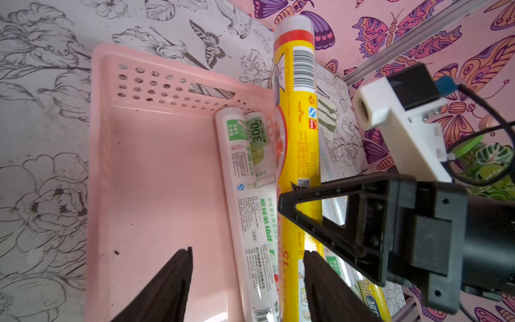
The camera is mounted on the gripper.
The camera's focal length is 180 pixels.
> If the photo were rotated a quarter turn counterclockwise, would the pink basket at x=158, y=207 end up nearer the top or bottom?
bottom
> After turning this image 90 degrees to the right, is the pink basket at x=158, y=207 in the top or bottom half?
top
